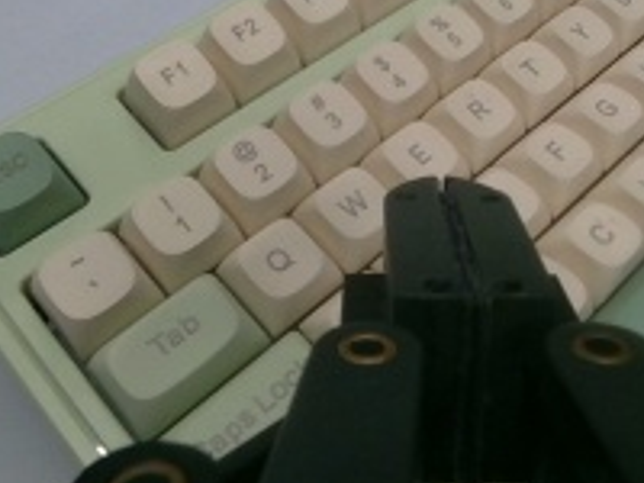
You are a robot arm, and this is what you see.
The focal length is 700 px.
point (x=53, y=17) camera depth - 0.208 m
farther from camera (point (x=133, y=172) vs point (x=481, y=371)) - point (x=133, y=172)
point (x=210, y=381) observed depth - 0.125 m
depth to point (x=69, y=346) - 0.130 m
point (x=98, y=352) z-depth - 0.126 m
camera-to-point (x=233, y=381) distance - 0.125 m
